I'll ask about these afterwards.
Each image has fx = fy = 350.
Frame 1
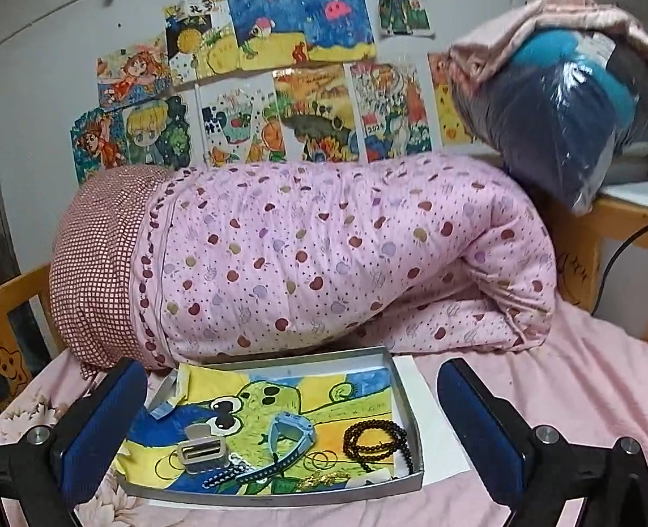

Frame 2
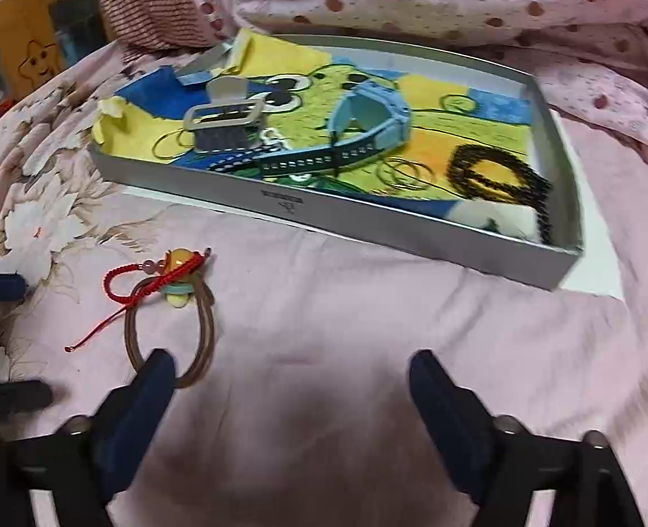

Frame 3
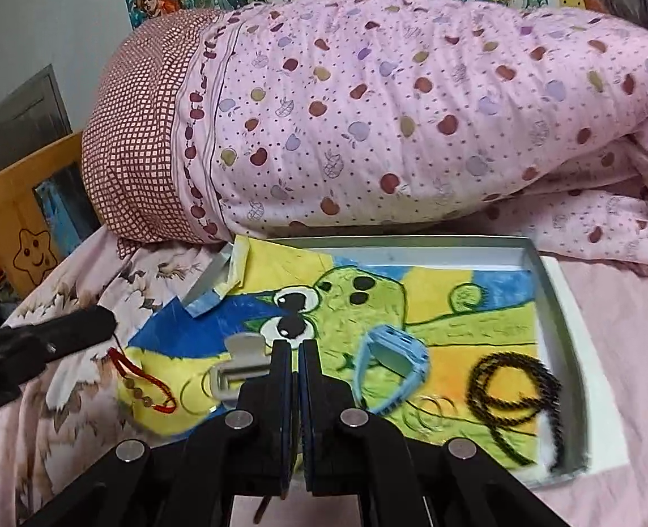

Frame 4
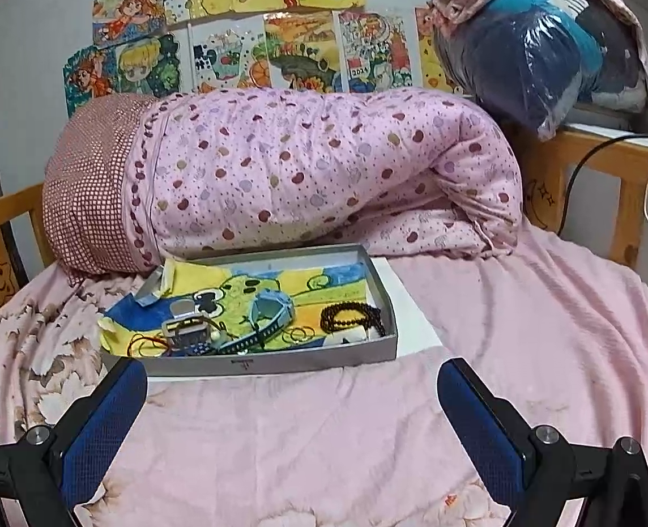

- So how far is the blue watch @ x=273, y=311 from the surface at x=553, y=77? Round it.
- 58 cm
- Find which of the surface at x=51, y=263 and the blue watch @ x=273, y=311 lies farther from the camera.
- the surface at x=51, y=263
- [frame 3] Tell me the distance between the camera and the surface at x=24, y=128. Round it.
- 109 cm
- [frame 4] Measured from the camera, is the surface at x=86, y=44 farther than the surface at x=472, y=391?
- yes
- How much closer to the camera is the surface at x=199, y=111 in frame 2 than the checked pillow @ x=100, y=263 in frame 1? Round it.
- 29 cm
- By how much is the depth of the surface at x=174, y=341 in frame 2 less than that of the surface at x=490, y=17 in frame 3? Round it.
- 14 cm
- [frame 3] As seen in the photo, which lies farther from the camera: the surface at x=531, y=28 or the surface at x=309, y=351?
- the surface at x=531, y=28
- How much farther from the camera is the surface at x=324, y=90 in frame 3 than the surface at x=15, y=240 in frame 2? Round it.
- 12 cm
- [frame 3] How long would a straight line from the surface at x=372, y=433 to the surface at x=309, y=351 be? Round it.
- 4 cm
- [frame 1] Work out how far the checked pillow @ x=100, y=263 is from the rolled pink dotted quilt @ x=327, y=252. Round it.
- 40 cm
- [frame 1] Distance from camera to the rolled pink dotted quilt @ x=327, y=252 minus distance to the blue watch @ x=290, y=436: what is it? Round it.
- 10 cm
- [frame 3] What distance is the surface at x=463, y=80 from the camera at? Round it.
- 27 cm
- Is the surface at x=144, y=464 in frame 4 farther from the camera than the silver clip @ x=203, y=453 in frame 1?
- no
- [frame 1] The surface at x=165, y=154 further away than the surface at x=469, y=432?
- yes
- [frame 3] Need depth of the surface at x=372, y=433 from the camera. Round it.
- 7 cm
